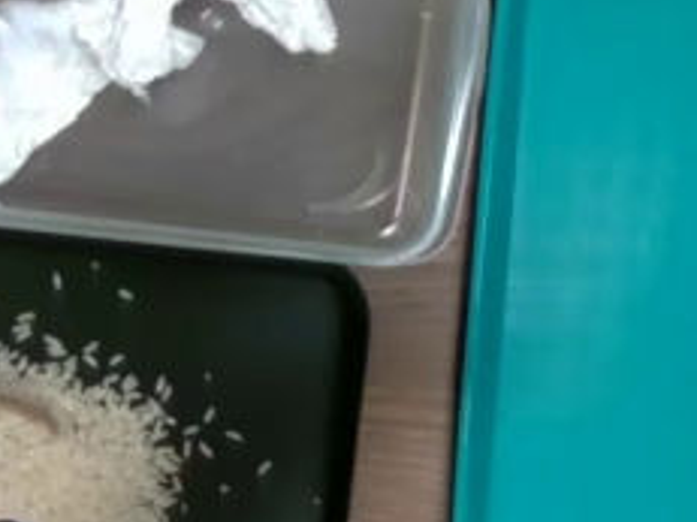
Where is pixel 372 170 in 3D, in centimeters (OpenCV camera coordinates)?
(1.2, -3.9, 42.3)

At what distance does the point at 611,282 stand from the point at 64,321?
22.8cm

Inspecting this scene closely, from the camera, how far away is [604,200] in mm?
420

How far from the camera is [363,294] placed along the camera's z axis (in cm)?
41.9

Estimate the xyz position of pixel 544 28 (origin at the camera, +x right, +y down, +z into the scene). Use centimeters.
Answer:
(8.6, -10.2, 42.1)

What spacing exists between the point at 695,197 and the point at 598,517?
0.147 metres

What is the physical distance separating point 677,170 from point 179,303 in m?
0.221

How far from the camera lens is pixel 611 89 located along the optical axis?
1.378ft

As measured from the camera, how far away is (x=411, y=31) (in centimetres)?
42.1

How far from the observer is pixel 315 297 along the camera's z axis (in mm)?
422

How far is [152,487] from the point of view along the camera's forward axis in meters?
0.422

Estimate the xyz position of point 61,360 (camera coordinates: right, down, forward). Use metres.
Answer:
(-0.113, 0.040, 0.423)

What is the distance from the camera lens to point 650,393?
0.419 meters

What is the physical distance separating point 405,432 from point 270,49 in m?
0.171

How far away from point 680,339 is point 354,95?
17.8 centimetres

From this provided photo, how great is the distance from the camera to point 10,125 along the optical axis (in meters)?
0.410

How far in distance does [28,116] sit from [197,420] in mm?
139

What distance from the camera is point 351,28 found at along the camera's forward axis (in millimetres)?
421
